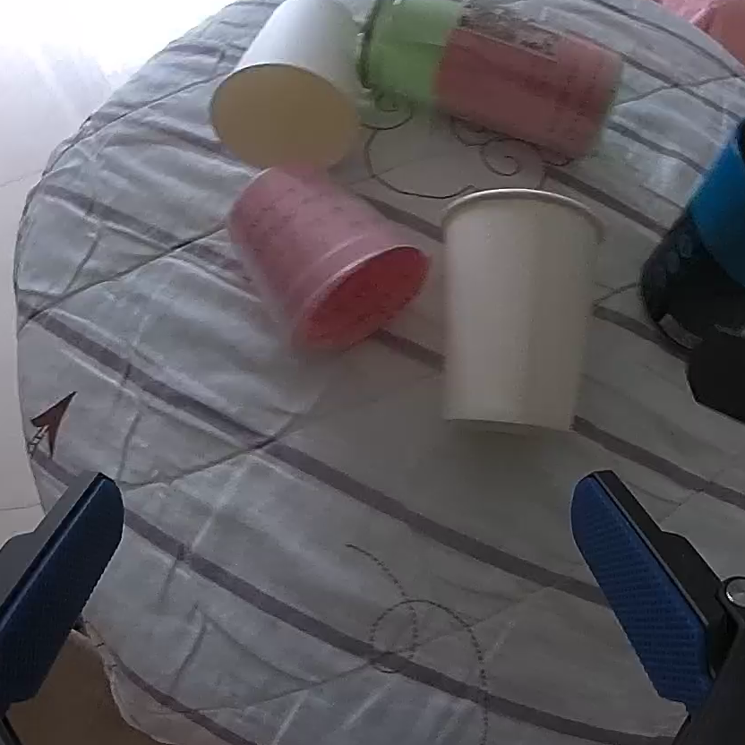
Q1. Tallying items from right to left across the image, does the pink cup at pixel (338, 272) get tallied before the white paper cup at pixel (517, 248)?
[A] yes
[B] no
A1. [B]

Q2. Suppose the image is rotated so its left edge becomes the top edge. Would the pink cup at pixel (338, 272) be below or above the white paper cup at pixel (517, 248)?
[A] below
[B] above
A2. [B]

